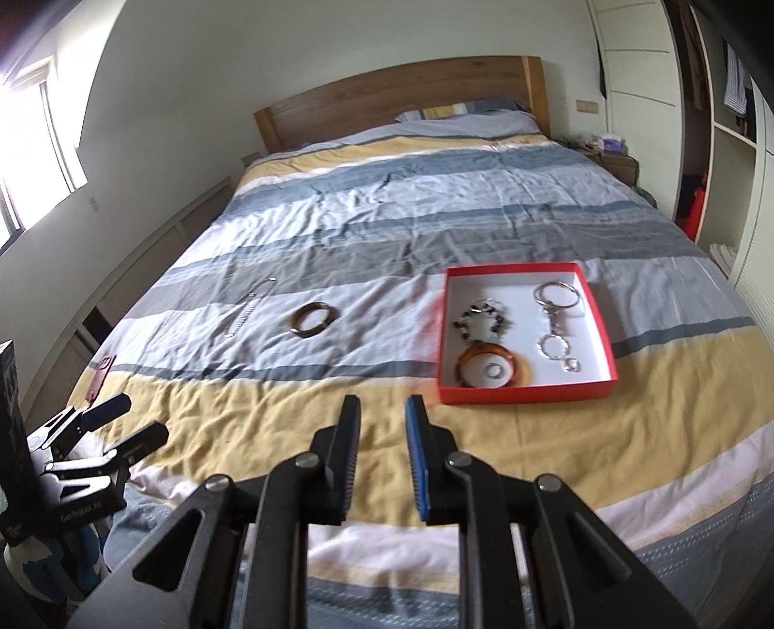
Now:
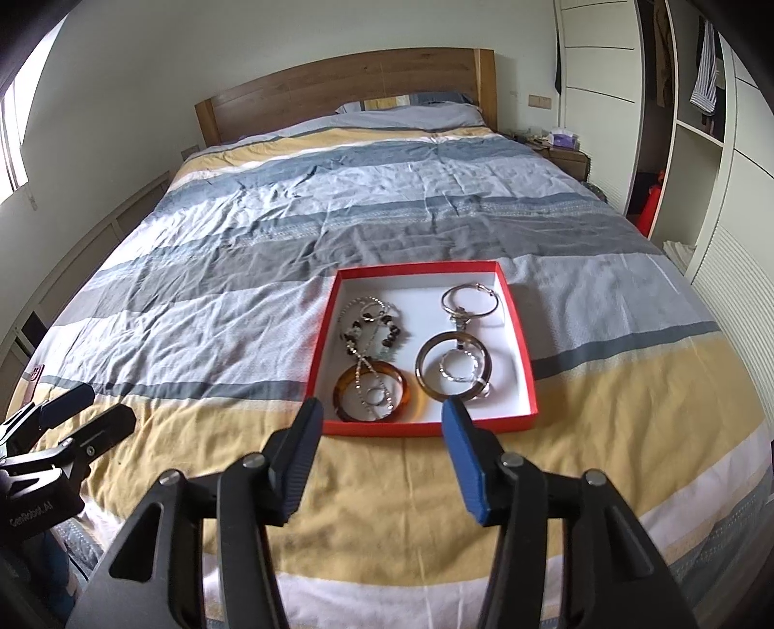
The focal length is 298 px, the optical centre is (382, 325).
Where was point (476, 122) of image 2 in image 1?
[531, 130]
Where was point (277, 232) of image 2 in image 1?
[370, 235]
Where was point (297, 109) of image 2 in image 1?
[357, 118]
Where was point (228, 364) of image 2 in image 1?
[348, 349]
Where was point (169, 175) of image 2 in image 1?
[230, 181]
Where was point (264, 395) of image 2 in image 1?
[390, 373]
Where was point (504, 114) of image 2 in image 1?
[555, 120]
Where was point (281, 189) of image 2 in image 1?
[361, 195]
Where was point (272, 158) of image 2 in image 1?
[341, 165]
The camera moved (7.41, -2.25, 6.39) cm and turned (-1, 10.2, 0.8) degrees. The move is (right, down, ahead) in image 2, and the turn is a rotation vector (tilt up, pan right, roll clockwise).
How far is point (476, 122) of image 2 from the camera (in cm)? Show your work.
Same point in image 1: (531, 130)
Lens distortion: too large to triangulate
Depth ~ 116.9 cm
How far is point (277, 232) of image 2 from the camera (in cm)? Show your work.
Same point in image 1: (370, 235)
Lens distortion: too large to triangulate
Depth ~ 57.6 cm
